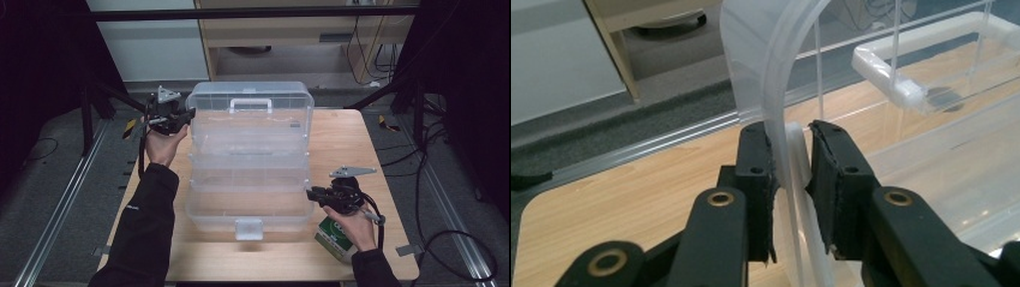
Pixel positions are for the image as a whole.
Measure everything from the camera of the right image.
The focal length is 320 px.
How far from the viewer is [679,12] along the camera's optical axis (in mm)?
1237

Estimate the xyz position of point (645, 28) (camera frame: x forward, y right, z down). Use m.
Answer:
(1.802, -0.694, -0.660)

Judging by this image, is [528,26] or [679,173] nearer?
[679,173]

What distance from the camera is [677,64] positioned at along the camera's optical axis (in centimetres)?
155.8

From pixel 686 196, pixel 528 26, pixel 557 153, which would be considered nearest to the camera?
pixel 686 196

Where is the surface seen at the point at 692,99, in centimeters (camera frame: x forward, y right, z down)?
(137.8, -31.7, -18.9)

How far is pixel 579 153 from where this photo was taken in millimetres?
1220

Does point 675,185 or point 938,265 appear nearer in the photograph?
point 938,265

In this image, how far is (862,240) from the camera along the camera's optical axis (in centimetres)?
8.1

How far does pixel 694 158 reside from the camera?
0.40m

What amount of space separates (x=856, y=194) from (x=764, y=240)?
0.03m

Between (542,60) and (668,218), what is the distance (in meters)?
1.11

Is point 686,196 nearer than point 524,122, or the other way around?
point 686,196

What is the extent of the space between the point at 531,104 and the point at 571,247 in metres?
1.16

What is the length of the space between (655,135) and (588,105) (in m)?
0.33

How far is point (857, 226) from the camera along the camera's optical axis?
81mm

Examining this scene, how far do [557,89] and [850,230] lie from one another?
4.682 feet

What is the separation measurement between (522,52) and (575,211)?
1034mm

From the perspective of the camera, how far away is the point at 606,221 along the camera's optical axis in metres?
0.35

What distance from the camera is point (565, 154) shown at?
3.996 feet

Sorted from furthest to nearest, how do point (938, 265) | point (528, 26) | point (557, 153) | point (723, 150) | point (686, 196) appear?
point (557, 153)
point (528, 26)
point (723, 150)
point (686, 196)
point (938, 265)

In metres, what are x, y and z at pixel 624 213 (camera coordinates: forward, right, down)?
(0.357, -0.157, 0.078)

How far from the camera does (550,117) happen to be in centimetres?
128.1
